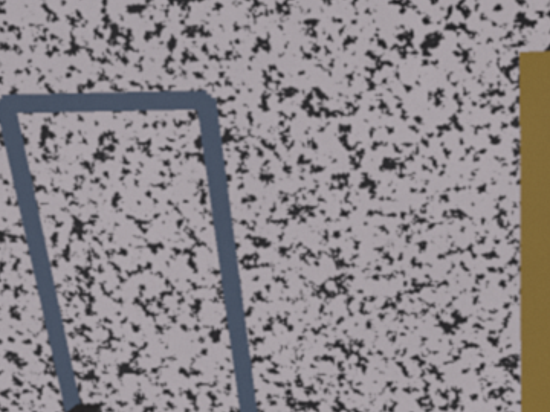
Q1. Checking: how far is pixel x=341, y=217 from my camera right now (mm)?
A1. About 217 mm.

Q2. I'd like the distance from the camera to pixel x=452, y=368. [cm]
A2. Pixel x=452, y=368 sits about 22.8 cm away.

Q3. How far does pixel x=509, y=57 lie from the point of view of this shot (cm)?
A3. Estimated at 19.8 cm.

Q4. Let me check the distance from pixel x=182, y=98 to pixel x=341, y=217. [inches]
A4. That's roughly 1.4 in.

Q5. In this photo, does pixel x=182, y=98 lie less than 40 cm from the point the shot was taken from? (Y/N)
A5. Y.

